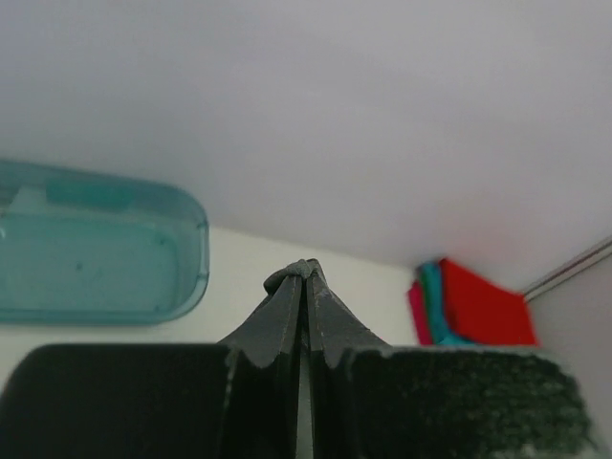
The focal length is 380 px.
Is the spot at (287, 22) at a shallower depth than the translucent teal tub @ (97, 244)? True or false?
true
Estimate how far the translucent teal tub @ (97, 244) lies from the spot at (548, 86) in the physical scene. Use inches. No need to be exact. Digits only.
29
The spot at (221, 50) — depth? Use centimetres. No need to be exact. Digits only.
48
